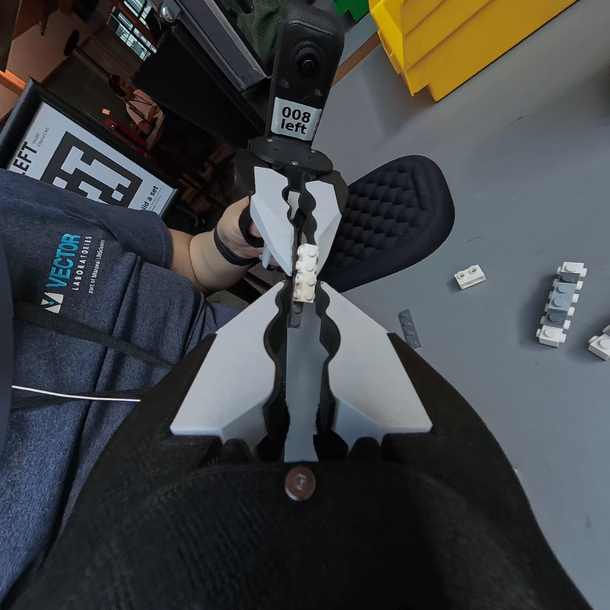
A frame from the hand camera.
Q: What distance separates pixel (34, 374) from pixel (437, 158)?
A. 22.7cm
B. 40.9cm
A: B
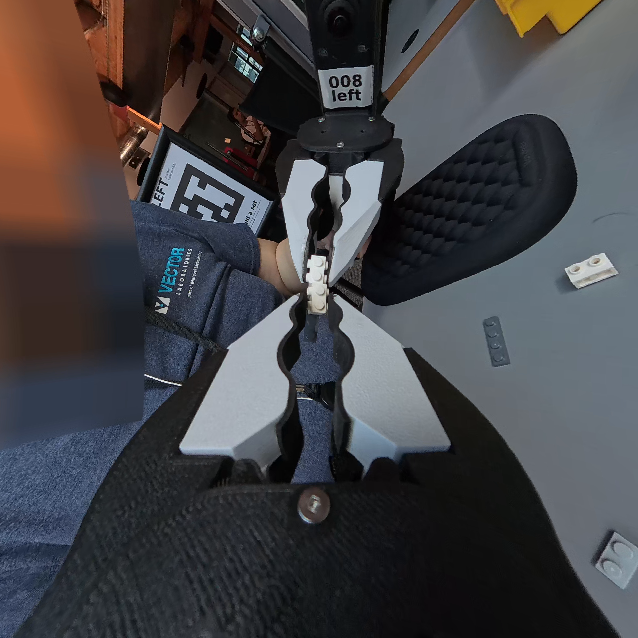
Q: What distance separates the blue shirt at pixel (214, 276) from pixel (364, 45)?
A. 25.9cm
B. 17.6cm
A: A
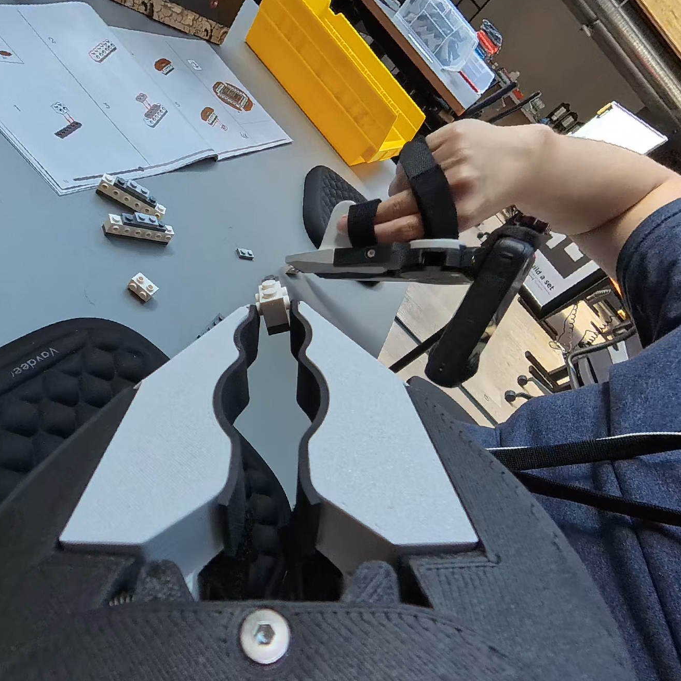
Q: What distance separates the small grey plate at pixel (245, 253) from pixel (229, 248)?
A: 1.5cm
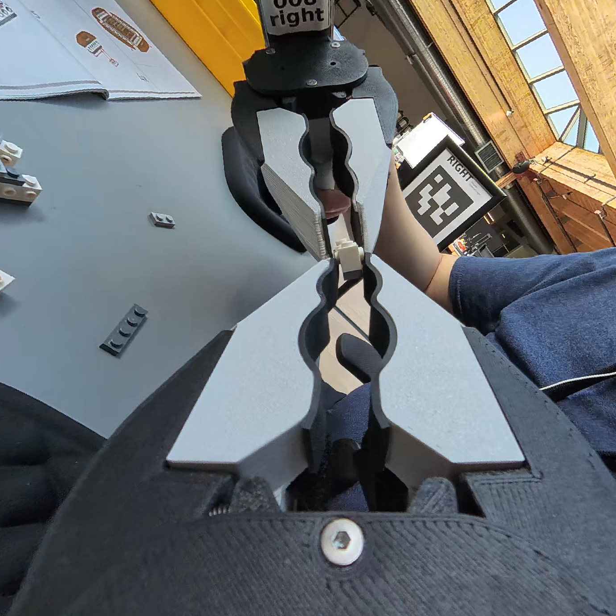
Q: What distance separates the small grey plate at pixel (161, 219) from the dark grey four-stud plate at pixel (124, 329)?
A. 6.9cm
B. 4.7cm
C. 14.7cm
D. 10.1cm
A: D
